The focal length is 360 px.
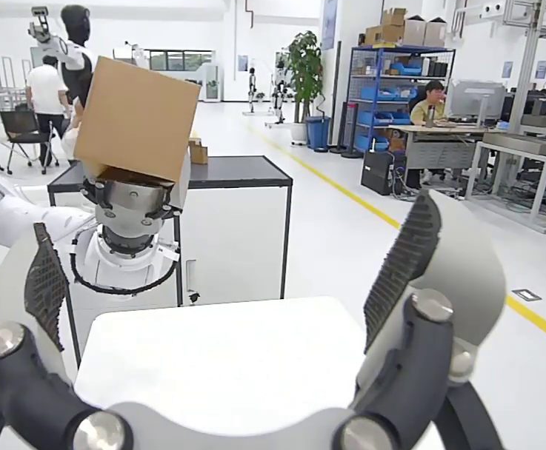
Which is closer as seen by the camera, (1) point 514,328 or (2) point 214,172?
(2) point 214,172

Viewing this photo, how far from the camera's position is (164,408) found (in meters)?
0.592

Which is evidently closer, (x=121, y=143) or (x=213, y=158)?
(x=121, y=143)

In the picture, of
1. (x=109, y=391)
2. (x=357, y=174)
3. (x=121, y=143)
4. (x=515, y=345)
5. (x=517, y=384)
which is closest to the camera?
(x=121, y=143)

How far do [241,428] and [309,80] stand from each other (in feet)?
15.956

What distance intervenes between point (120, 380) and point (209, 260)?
0.551m

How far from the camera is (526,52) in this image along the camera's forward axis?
3.783 m

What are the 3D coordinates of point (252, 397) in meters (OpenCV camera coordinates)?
(-0.043, 0.305, 0.634)

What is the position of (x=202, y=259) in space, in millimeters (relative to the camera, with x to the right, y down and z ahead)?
(-245, 119, 1149)

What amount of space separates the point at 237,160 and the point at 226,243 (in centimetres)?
35.6

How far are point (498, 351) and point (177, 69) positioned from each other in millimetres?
6060

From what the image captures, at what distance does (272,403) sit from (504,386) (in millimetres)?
1415

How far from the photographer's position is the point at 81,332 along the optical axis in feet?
3.697

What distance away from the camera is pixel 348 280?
225.6 centimetres

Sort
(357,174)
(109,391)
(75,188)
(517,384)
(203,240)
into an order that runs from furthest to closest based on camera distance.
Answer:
(357,174), (517,384), (203,240), (75,188), (109,391)

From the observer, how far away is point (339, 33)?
4489 millimetres

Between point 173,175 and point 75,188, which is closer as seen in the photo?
point 173,175

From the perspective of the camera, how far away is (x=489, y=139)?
145.03 inches

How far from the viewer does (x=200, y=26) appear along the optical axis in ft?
19.425

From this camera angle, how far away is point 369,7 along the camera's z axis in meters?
4.461

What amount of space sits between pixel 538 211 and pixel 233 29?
5.334m

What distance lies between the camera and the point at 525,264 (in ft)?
8.562

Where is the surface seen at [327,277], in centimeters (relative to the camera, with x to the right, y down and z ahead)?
(30.5, 34.0, 226.6)
